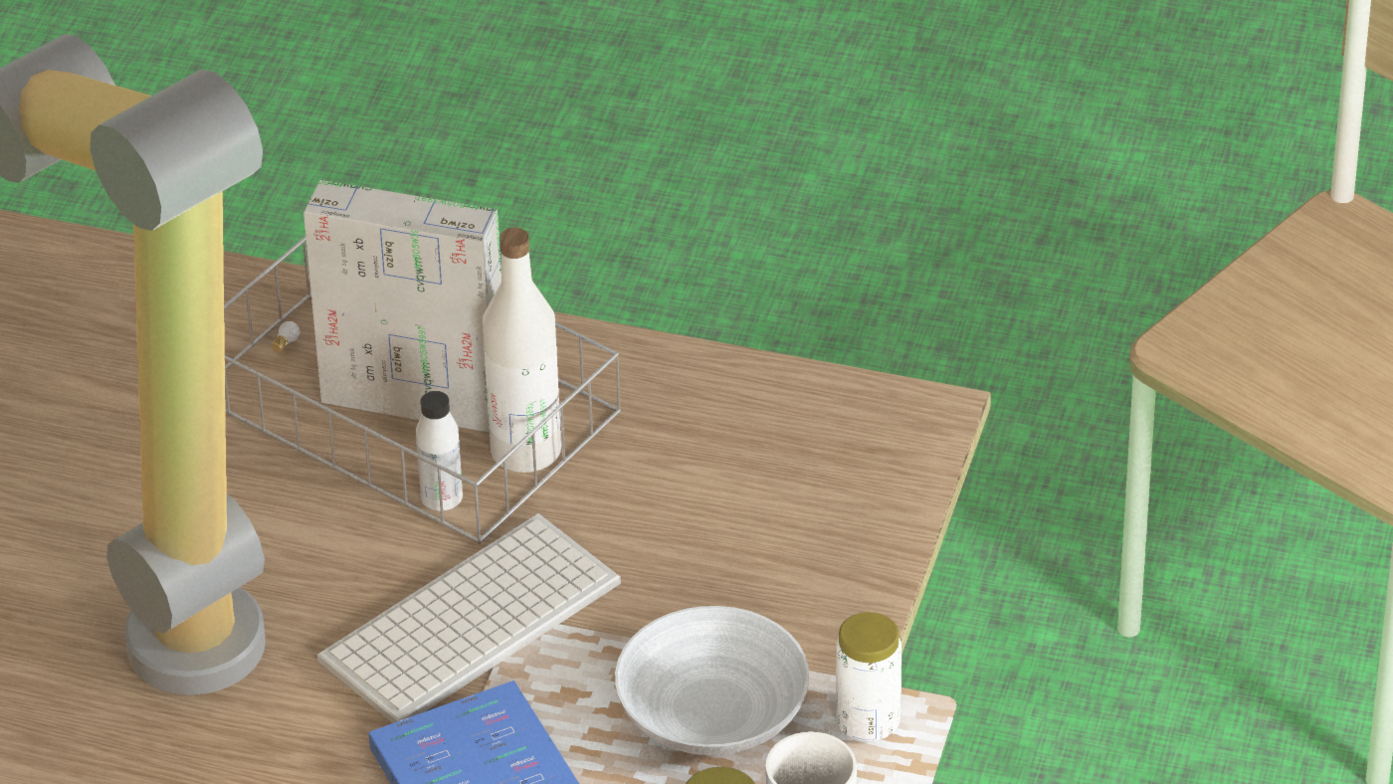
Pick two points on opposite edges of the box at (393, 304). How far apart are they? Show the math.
Physical size ≈ 19.2 cm
Endpoints: (312, 298), (483, 312)
Size in pixels = √((483 - 312)² + (312 - 298)²) = 172 px
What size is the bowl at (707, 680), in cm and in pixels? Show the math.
Physical size ≈ 19.5 cm
Endpoints: (615, 680), (808, 680)
Size in pixels = 808 - 615 = 193 px
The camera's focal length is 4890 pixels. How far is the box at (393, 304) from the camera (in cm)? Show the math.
Depth = focal length · physical size / size in pixels = 4890 · 19.2 / 172 = 545.9 cm
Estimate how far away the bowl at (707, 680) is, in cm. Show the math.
Depth = focal length · physical size / size in pixels = 4890 · 19.5 / 193 = 494.1 cm
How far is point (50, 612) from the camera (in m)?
5.084
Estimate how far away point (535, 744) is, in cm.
490.2
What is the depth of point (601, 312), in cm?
648.5
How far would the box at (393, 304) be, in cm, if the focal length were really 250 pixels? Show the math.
Depth = focal length · physical size / size in pixels = 250 · 19.2 / 172 = 27.9 cm
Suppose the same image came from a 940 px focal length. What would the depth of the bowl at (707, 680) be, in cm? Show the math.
Depth = focal length · physical size / size in pixels = 940 · 19.5 / 193 = 95.0 cm
